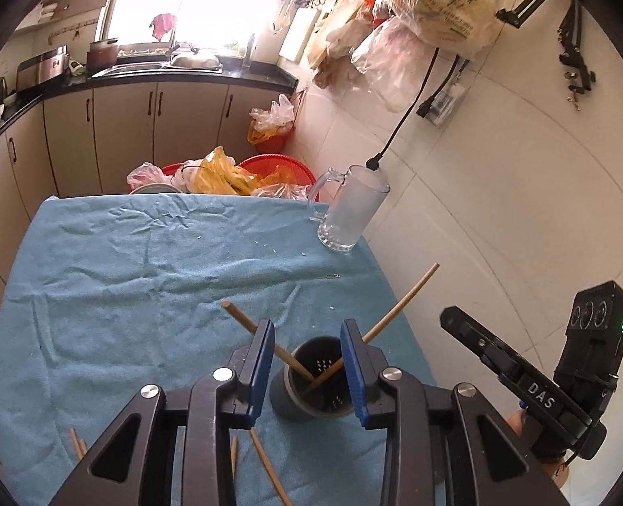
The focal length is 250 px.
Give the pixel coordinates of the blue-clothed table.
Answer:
[128,276]

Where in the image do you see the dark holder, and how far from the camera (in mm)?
(316,383), 218 mm

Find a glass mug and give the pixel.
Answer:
(351, 211)

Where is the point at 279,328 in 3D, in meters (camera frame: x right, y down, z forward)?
(-0.044, 0.103, 0.329)

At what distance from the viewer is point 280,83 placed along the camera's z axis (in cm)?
107.6

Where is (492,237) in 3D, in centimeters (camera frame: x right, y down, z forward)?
(33.5, -3.2, 37.5)

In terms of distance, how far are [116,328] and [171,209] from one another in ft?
0.768

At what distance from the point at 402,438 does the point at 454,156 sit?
1.763 ft

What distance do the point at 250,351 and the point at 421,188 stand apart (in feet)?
1.796

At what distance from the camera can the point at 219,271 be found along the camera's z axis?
34.9cm

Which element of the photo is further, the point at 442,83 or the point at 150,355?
the point at 442,83

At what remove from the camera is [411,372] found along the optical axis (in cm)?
35.0

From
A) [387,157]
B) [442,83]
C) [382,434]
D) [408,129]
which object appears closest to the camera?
[382,434]

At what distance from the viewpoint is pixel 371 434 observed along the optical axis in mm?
263

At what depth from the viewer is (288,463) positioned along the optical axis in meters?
0.208

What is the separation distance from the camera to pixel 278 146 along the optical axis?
1.152 meters

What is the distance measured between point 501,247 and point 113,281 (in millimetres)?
630

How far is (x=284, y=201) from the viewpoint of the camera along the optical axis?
0.520m

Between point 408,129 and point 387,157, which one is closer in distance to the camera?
point 408,129

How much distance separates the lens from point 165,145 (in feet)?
3.595
